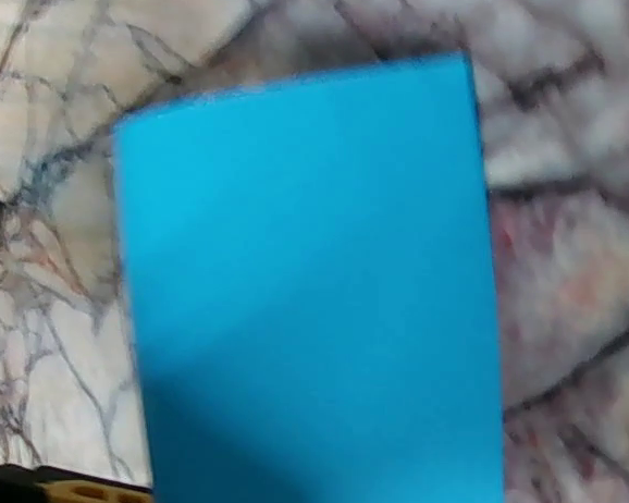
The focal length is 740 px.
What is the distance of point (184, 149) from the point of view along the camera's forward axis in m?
0.144

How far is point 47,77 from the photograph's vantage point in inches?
12.93

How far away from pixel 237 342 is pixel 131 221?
0.035 metres

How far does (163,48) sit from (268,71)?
64mm

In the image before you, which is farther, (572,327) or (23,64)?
(23,64)

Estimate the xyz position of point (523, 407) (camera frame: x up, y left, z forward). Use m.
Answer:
(-0.026, -0.036, 0.120)

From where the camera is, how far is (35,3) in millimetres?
352

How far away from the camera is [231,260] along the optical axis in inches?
5.54

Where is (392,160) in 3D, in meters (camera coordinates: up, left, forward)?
(0.016, -0.014, 0.130)

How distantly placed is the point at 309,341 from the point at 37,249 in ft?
0.808

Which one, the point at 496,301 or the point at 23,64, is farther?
the point at 23,64

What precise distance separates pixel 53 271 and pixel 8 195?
97 millimetres

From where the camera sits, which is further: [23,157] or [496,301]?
[23,157]

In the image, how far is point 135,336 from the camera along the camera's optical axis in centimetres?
15.2

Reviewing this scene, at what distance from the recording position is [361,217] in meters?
0.132

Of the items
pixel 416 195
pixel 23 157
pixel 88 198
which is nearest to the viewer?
pixel 416 195

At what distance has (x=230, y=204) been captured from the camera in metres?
0.140

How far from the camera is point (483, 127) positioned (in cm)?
12.5

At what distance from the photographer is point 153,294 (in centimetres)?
14.9

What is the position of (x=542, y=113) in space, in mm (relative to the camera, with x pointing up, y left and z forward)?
(23, -37, 115)

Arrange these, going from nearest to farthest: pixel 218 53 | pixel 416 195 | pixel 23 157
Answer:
pixel 416 195 → pixel 218 53 → pixel 23 157

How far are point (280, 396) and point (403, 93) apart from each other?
2.41 inches

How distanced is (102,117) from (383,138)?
167 millimetres
